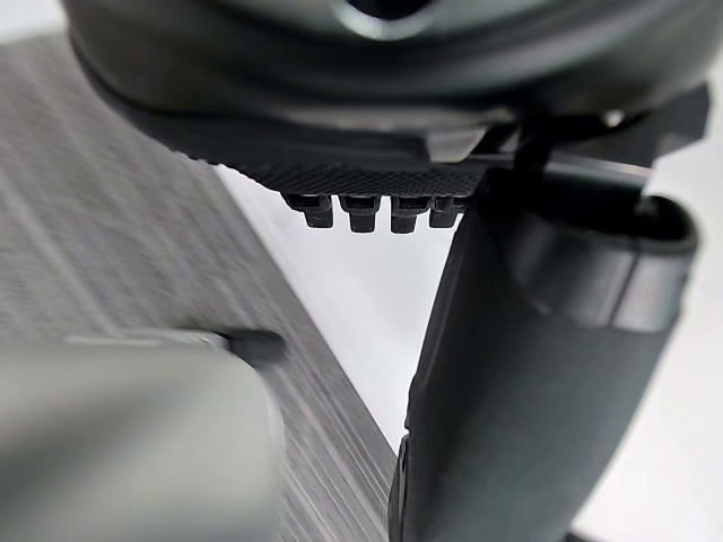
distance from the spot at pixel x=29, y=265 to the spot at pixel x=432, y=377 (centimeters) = 66
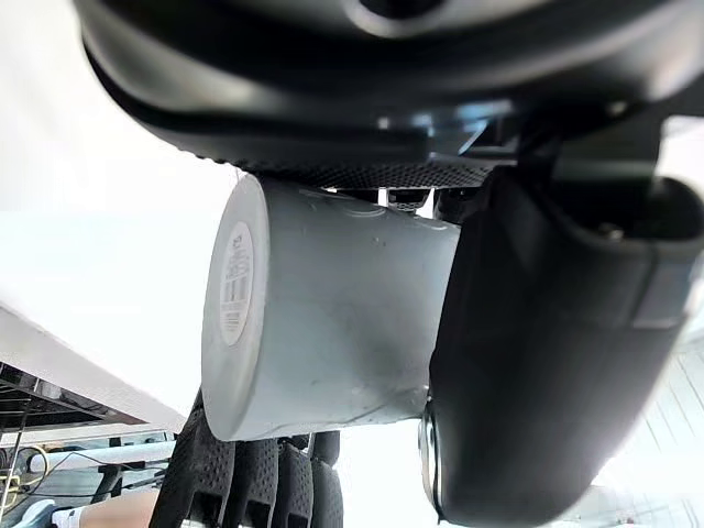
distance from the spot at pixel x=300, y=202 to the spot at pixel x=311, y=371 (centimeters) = 4
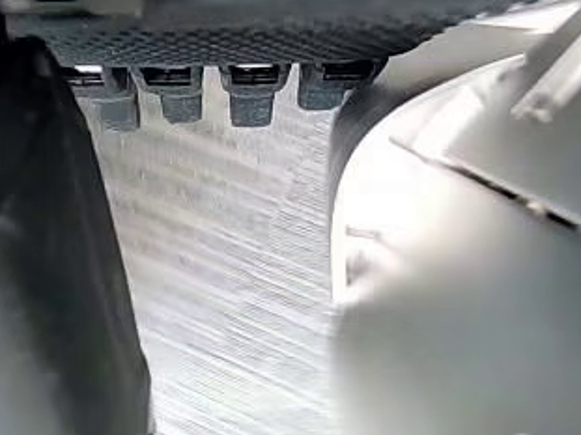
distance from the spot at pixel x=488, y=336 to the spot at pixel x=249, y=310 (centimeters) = 58
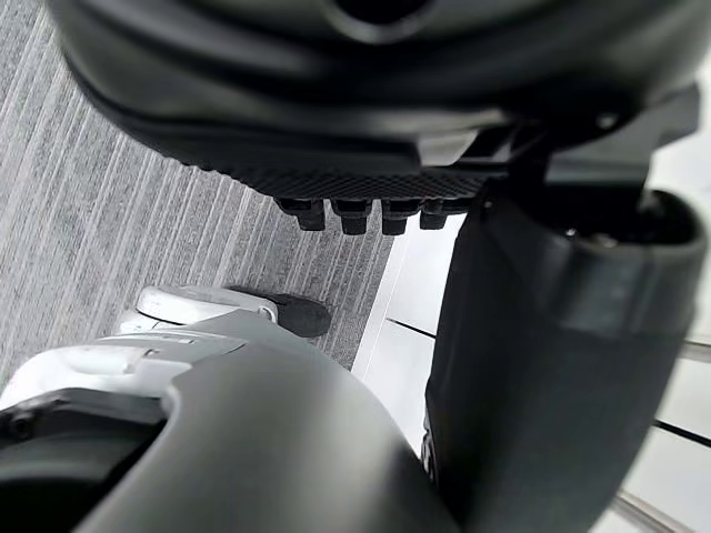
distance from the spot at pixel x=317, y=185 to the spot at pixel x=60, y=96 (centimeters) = 67
